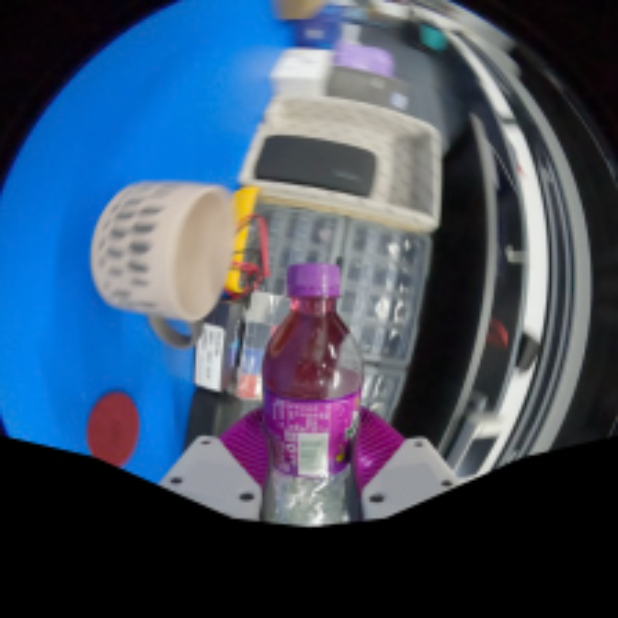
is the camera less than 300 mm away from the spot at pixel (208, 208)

yes

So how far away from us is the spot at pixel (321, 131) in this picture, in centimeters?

42.3 cm

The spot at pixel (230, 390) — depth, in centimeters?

38.8 cm

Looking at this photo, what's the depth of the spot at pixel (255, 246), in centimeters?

40.4 cm

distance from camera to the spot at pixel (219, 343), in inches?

13.0 in

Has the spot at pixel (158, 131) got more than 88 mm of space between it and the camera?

yes

